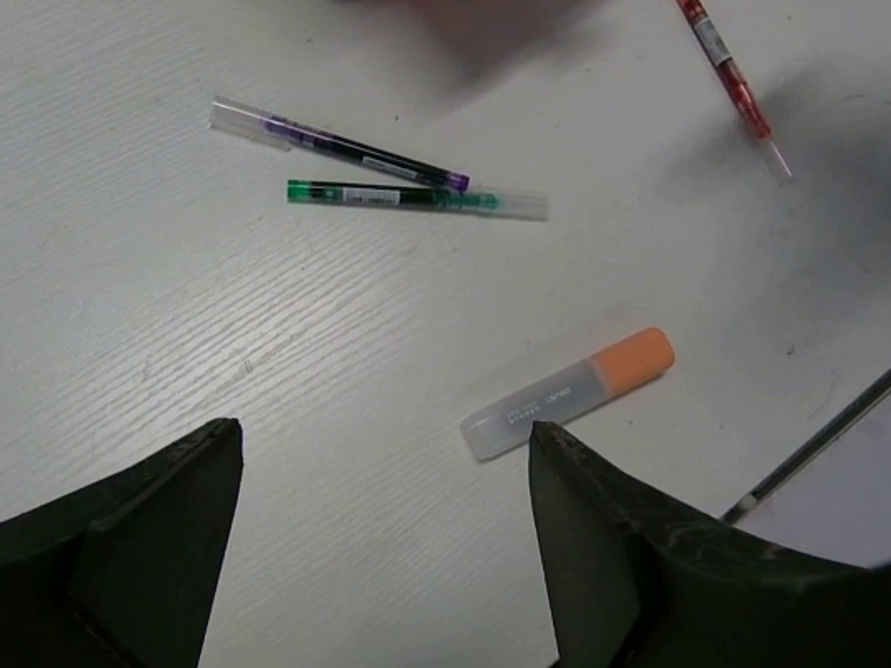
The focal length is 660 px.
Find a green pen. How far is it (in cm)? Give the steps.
Position in the image: (305, 192)
Endpoints: (288, 188), (547, 207)
Size in pixels = √((547 - 288)² + (207 - 188)²) = 260 px
True size ≈ 14.2 cm
Distance = focal length · true size / size in pixels = 660 · 14.2 / 260 = 36.0 cm
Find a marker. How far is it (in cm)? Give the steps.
Position in the image: (230, 117)
Endpoints: (211, 111), (465, 189)
Size in pixels = √((465 - 211)² + (189 - 111)²) = 266 px
True size ≈ 14.1 cm
Distance = focal length · true size / size in pixels = 660 · 14.1 / 266 = 35.0 cm
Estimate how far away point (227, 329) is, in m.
0.32
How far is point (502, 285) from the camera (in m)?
0.35
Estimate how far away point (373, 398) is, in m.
0.33
